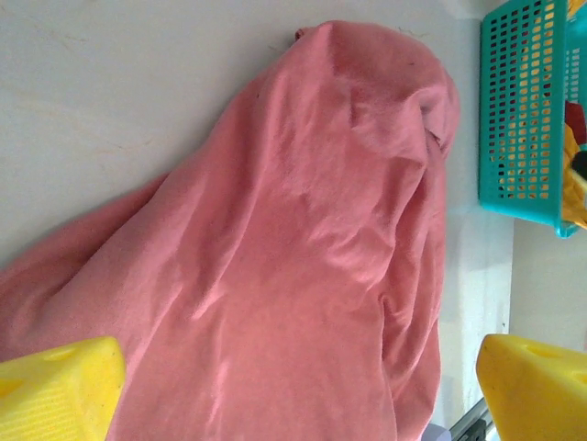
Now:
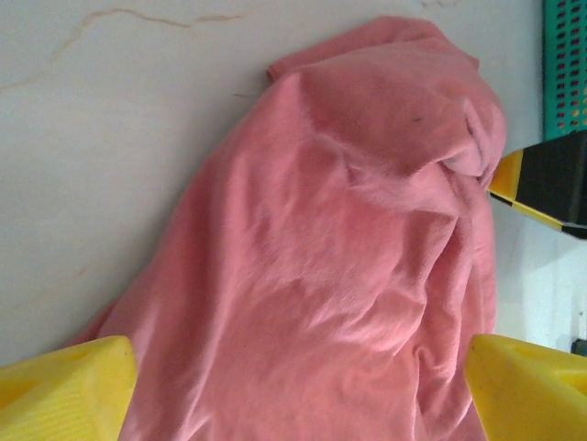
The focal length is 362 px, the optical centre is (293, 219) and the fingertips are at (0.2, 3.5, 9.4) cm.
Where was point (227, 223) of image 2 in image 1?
[265, 127]
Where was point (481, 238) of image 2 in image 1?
[437, 205]
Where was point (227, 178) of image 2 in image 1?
[271, 89]
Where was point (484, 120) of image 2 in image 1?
[449, 89]
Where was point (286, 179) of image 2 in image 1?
[310, 105]
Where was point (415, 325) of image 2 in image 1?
[385, 265]
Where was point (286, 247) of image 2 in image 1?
[302, 160]
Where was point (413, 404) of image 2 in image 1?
[380, 340]
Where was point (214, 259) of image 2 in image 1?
[251, 156]
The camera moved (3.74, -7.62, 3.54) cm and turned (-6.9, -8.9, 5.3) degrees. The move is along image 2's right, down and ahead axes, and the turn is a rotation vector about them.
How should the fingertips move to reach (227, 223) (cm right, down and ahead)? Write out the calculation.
Match in image 1: (265, 127)
Lens distortion: small
With the camera's turn undone = (265, 127) rotated by (6.9, 8.9, -5.3) degrees = (311, 80)
Disparity in y = 80 − 223 = -143 px
Pixels from centre = 80 − 219 = -139 px
Depth = (focal length × move down − pixels from centre × move ahead) ÷ disparity = (362 × (-7.62) − (-139) × 3.54) ÷ (-143) = (-2758.44 − (-492.06)) ÷ (-143) = -2266.38 ÷ (-143) = 15.8 cm
Right of the camera = (x − centre x) × depth ÷ focal length = (227 − 293) × 15.8 ÷ 362 = -2.9 cm
Down from the camera = (y − centre y) × depth ÷ focal length = (223 − 219) × 15.8 ÷ 362 = 0.2 cm
Offset = (right, down, depth) − fingertips = (-2.9, 0.2, 15.8) − (0.2, 3.5, 9.4) = (-3.1, -3.3, 6.4) cm
Would closing now pinch that exact spot? no
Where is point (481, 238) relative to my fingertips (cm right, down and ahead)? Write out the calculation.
Match in image 1: (437, 205)
Lens distortion: small
With the camera's turn undone = (437, 205) rotated by (6.9, 8.9, -5.3) degrees = (506, 141)
Disparity in y = 141 − 238 = -97 px
Pixels from centre = 141 − 219 = -78 px
Depth = (focal length × move down − pixels from centre × move ahead) ÷ disparity = (362 × (-7.62) − (-78) × 3.54) ÷ (-97) = (-2758.44 − (-276.12)) ÷ (-97) = -2482.32 ÷ (-97) = 25.6 cm
Right of the camera = (x − centre x) × depth ÷ focal length = (481 − 293) × 25.6 ÷ 362 = 13.3 cm
Down from the camera = (y − centre y) × depth ÷ focal length = (238 − 219) × 25.6 ÷ 362 = 1.3 cm
Offset = (right, down, depth) − fingertips = (13.3, 1.3, 25.6) − (0.2, 3.5, 9.4) = (13.1, -2.2, 16.2) cm
Would closing now pinch that exact spot? no
